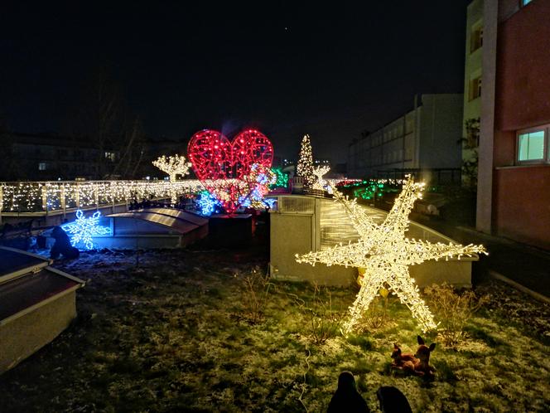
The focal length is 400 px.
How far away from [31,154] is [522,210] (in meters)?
62.6

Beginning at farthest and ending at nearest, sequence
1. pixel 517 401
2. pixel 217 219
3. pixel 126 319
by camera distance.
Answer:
pixel 217 219, pixel 126 319, pixel 517 401

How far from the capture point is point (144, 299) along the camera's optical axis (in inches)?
268

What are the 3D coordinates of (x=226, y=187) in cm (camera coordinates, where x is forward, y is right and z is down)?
(1421, -173, -67)

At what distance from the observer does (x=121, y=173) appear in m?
38.4

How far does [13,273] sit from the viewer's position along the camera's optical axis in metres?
4.77

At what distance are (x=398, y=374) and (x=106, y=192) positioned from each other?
18636 millimetres

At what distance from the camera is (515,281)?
7711 millimetres

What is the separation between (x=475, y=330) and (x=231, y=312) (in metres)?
3.52

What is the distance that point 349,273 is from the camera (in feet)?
24.8

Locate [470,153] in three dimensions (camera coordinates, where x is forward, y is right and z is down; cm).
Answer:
(2139, 1054, -287)

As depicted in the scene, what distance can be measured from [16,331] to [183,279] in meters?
3.85

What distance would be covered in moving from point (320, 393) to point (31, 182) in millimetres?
16168

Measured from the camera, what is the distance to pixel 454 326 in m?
5.18

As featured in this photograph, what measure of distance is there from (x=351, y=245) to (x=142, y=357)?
3.10 meters

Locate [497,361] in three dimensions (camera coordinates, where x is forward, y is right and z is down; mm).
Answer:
(4594, 2570, 1785)

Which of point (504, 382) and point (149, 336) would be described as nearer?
point (504, 382)

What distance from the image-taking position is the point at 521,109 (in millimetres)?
11367

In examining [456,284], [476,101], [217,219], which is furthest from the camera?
[476,101]

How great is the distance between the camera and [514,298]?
6840 mm

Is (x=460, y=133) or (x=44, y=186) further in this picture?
(x=460, y=133)

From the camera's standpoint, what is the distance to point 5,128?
39.0m

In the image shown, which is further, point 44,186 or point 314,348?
point 44,186
